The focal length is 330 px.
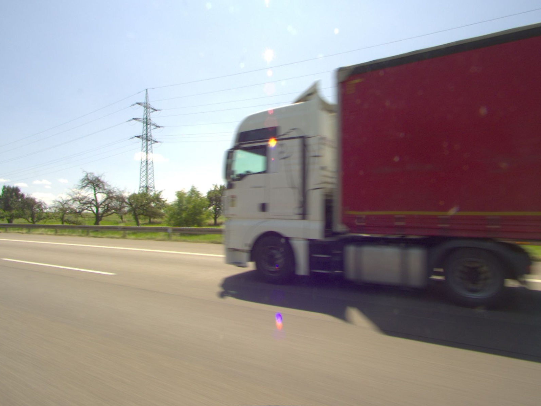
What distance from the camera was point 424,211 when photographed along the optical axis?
5.33 m

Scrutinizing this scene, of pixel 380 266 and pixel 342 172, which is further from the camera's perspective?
pixel 342 172

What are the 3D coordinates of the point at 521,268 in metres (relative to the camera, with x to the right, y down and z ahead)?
(3.81, 0.95, 5.00)

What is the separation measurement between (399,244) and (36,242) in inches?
719

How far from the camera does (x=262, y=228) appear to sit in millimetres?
7094

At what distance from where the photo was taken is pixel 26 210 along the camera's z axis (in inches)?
2495

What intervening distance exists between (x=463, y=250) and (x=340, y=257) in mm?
2098

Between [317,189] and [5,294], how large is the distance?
604 centimetres

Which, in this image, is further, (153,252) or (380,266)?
(153,252)

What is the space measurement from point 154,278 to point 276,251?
9.20 ft

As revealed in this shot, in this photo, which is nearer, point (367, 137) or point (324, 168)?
point (367, 137)

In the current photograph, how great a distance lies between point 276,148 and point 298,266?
2786 millimetres

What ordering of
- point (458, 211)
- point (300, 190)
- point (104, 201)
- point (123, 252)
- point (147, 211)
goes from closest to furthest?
1. point (458, 211)
2. point (300, 190)
3. point (123, 252)
4. point (147, 211)
5. point (104, 201)

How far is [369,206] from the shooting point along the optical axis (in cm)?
585

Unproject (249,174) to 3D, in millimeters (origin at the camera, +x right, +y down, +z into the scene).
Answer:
(-432, -568, 6959)

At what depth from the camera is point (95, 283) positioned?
6899mm

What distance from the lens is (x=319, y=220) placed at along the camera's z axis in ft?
21.1

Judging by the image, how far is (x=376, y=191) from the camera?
5.80 meters

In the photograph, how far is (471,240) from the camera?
5647mm

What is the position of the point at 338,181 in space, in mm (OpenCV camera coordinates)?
(1270, -382, 6203)

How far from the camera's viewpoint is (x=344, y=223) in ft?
20.2

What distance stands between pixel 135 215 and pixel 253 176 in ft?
138

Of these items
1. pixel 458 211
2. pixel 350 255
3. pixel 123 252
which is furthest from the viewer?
pixel 123 252
